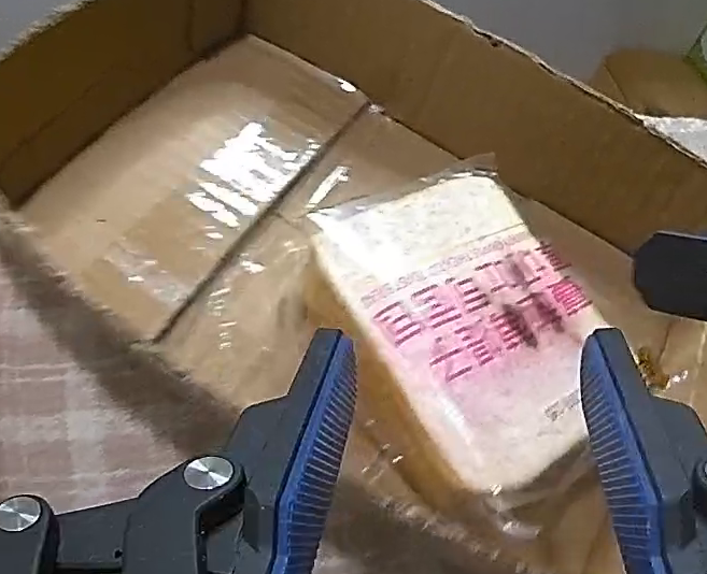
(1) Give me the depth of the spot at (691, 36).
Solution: 0.804 metres.
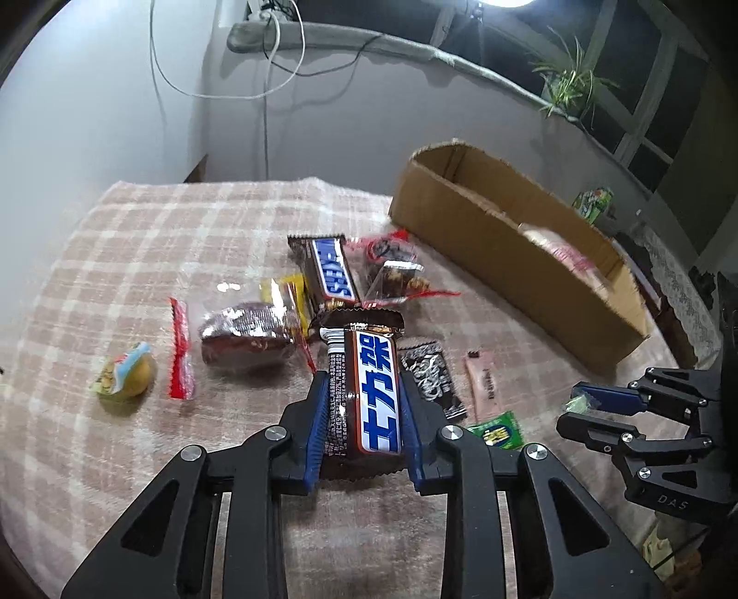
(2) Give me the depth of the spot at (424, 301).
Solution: 0.197 metres.
